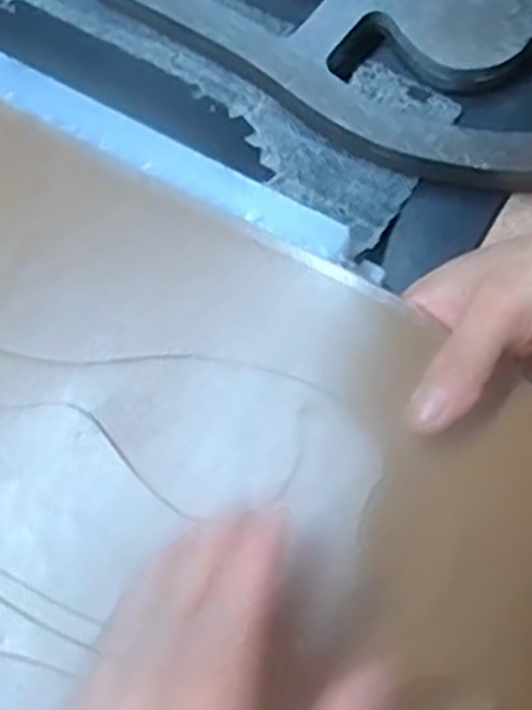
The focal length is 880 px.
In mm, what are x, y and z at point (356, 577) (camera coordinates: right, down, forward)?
(31, 75, 299)

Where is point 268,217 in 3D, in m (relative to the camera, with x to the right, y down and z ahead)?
(0.001, -0.054, 0.347)

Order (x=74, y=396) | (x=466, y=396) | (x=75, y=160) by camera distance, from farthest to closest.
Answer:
(x=75, y=160), (x=74, y=396), (x=466, y=396)

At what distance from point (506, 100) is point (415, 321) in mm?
153

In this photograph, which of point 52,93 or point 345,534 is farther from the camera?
point 52,93

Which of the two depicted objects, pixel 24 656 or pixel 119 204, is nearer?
pixel 24 656

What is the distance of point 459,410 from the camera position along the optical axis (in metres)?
0.30

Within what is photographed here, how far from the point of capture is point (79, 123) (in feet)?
1.23

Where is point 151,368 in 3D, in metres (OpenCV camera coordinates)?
(-0.043, 0.005, 0.334)

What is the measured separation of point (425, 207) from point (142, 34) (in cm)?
16.7

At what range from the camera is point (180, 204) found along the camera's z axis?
35.5 centimetres

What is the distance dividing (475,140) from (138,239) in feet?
0.51

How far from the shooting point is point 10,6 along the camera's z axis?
0.45 metres

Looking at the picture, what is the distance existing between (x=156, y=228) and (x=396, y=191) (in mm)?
115

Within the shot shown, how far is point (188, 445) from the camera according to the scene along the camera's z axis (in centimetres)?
32.5

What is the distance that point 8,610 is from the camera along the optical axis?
316 mm

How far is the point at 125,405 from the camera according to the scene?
0.33 meters

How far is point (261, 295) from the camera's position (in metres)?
0.33

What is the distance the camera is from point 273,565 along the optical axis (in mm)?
243

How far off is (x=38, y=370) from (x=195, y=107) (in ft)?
0.50

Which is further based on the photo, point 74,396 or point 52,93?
point 52,93

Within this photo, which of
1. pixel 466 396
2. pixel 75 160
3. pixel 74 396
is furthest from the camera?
pixel 75 160

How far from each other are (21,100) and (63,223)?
0.06 metres
